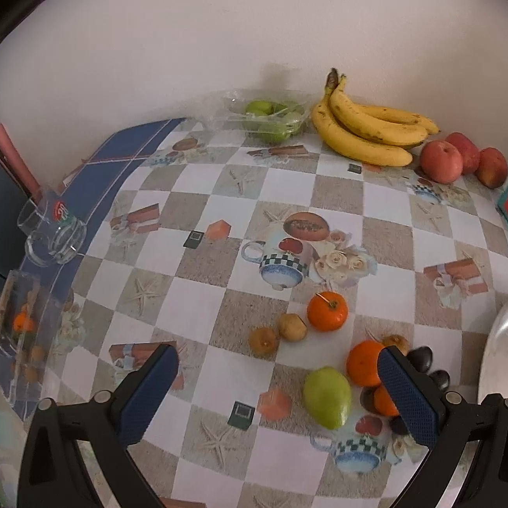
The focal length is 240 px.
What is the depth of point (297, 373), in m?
0.20
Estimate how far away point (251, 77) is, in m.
0.35
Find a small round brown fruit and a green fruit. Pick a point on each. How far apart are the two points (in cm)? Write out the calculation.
Small round brown fruit: at (263, 342), depth ≈ 19.8 cm
Green fruit: at (326, 392), depth ≈ 16.5 cm
Gap across the image ≈ 5.9 cm
Depth gap = 19.8 − 16.5 = 3.3 cm
Straight-line distance = √(gap across the image² + depth gap²) = √(5.9² + 3.3²) = 6.8 cm
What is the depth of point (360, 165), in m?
0.32
